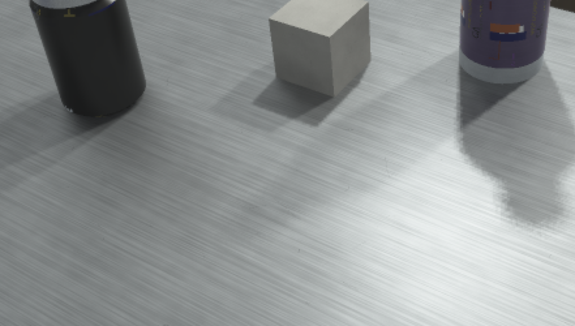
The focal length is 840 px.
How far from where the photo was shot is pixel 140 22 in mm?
787

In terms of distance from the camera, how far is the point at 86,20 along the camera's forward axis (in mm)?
619

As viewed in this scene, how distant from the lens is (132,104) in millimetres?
692

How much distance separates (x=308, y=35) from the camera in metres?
0.648

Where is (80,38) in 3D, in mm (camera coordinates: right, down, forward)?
(-153, -92, 627)

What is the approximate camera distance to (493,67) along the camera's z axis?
0.658 metres

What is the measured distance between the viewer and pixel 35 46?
77.2 centimetres

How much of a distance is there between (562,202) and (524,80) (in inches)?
5.52

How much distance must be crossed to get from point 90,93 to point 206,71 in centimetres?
10.5

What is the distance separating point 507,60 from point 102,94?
1.047 feet

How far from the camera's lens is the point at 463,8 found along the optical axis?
0.652 m

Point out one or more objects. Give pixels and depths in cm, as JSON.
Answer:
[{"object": "cube", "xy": [321, 39], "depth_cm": 64.2}, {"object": "jar", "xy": [86, 33], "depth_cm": 62.5}]

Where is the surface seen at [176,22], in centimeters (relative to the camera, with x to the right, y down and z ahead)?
(-10.3, -13.0, 78.1)

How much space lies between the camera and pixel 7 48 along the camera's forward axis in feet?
2.537
